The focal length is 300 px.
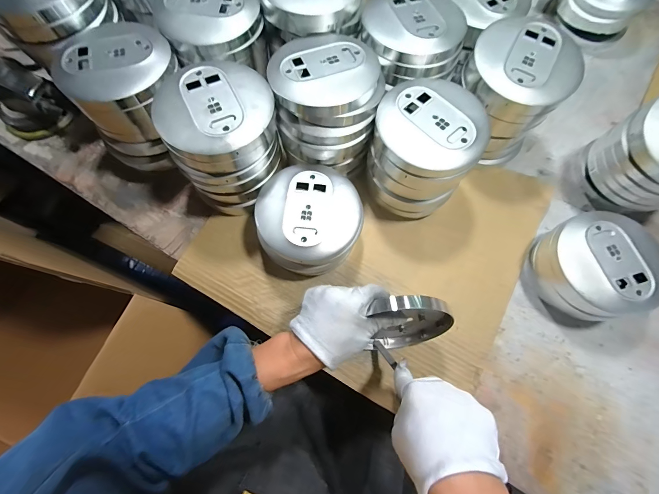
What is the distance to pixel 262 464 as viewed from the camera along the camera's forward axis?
356mm

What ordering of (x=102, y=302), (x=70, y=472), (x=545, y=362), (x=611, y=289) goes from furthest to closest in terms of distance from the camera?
(x=102, y=302) → (x=545, y=362) → (x=611, y=289) → (x=70, y=472)

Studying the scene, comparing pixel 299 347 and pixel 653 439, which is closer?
pixel 299 347

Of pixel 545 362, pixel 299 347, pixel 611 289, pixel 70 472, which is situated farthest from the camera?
pixel 545 362

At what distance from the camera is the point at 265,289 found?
43.6 centimetres

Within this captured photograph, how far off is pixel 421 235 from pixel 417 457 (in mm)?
297

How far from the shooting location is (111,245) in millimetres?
762

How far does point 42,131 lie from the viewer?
49.2 centimetres

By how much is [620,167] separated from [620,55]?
320 millimetres

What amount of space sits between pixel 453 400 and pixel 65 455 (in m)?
0.300

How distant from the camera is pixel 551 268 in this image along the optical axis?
397mm

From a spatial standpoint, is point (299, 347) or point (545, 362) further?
point (545, 362)

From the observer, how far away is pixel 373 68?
0.360m

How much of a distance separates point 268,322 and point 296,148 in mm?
248

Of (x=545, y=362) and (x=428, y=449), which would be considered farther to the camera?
(x=545, y=362)

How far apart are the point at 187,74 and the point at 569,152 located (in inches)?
23.74

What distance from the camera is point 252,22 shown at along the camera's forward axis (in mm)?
388

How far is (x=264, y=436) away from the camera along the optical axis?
0.425 meters

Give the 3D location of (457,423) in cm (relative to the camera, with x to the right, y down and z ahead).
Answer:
(10.3, 14.2, 24.2)

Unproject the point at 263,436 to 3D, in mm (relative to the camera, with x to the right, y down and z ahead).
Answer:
(-93, 268, 424)

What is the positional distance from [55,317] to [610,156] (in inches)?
51.84

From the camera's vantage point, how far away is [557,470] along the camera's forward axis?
14.84 inches

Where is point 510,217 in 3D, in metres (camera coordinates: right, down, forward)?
(0.281, -0.045, 0.466)
